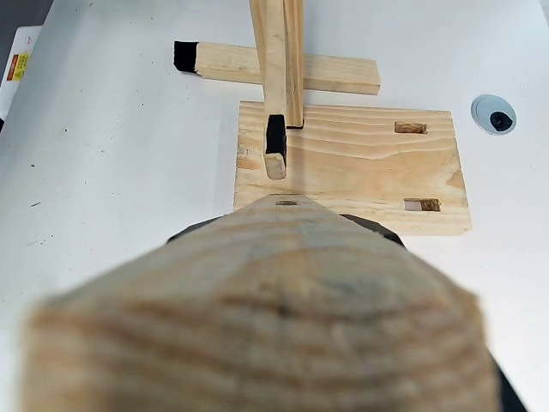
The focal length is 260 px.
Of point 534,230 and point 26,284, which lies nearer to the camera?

Point 26,284.

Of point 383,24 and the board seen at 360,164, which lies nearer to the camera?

The board seen at 360,164.

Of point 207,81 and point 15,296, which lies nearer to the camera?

Point 15,296.

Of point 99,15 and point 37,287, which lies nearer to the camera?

Point 37,287.

